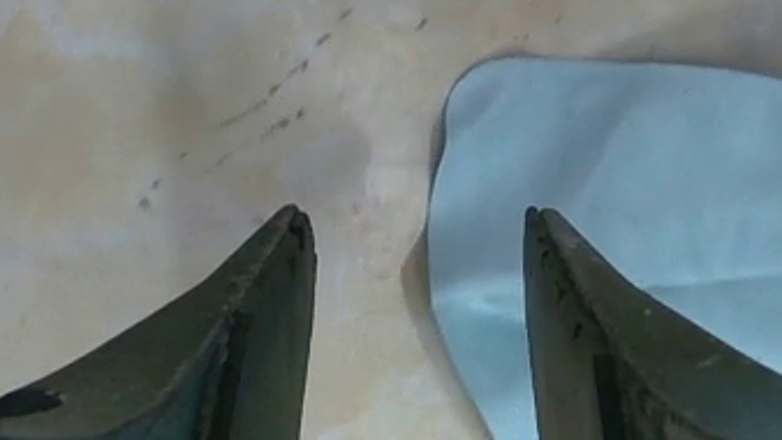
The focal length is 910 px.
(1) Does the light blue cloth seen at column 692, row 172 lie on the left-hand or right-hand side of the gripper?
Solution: right
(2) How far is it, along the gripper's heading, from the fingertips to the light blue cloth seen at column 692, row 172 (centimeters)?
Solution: 4.2
